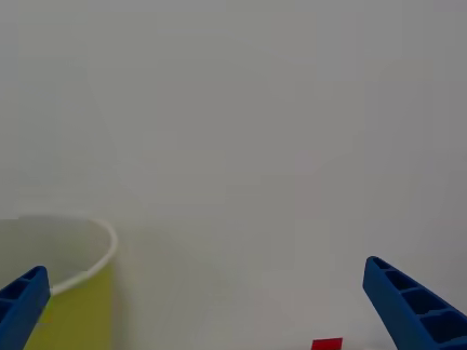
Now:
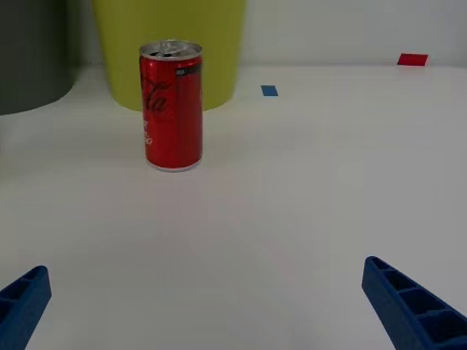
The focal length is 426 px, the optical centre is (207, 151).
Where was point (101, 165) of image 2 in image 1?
out of view
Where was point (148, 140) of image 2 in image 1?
out of view
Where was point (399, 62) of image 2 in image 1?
[312, 349]
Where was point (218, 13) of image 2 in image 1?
out of view
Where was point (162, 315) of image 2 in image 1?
out of view
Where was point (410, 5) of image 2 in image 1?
[312, 294]
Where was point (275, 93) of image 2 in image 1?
out of view
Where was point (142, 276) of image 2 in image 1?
out of view
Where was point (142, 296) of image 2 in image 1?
out of view
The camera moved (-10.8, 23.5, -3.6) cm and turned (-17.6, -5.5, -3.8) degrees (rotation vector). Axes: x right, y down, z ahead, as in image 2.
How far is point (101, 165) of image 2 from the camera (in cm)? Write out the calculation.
Match in image 1: out of view, so can't triangulate
Depth by eye ~ 38.5 cm
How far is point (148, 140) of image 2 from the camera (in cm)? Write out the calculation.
Match in image 1: out of view, so can't triangulate
Depth by eye ~ 37.1 cm
